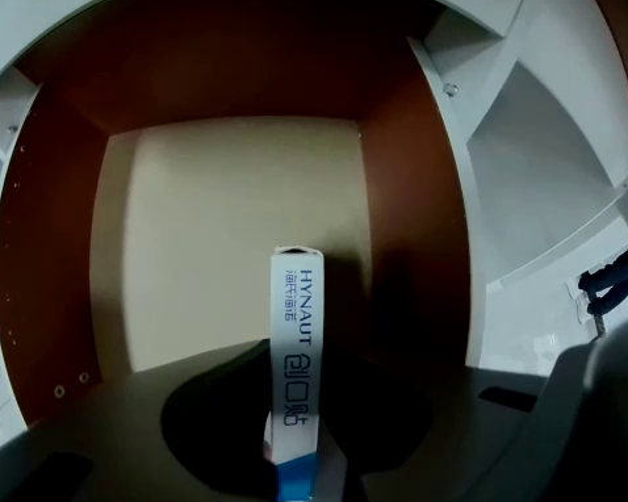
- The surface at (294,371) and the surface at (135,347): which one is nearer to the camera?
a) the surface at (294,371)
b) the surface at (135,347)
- a
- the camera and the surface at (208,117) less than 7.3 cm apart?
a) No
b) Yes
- a
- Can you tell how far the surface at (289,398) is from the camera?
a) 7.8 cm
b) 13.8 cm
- a
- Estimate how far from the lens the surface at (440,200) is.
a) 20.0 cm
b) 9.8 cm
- b
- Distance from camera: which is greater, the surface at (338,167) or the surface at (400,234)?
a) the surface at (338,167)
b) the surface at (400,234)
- a
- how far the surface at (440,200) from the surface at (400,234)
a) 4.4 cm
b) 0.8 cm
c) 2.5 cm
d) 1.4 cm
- a
